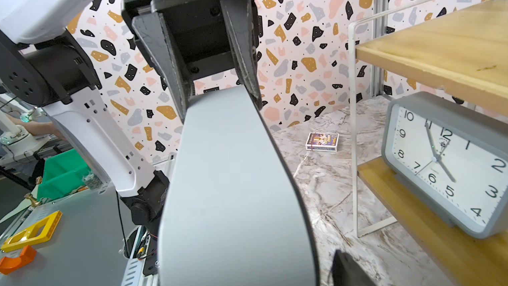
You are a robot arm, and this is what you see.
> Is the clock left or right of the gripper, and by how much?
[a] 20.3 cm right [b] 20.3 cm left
[a]
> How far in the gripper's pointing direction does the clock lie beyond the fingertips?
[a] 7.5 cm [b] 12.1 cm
[b]
